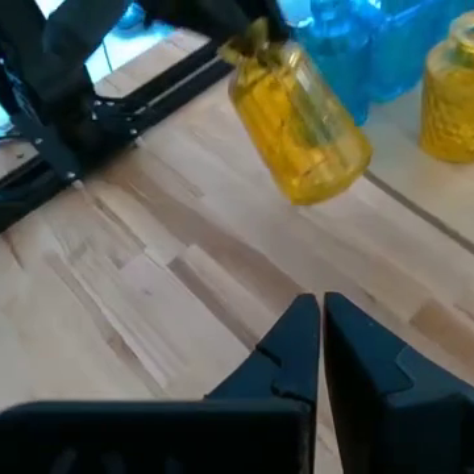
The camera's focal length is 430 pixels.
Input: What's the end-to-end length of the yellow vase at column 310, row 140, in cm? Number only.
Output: 11.0
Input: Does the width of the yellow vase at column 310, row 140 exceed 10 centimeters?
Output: nope
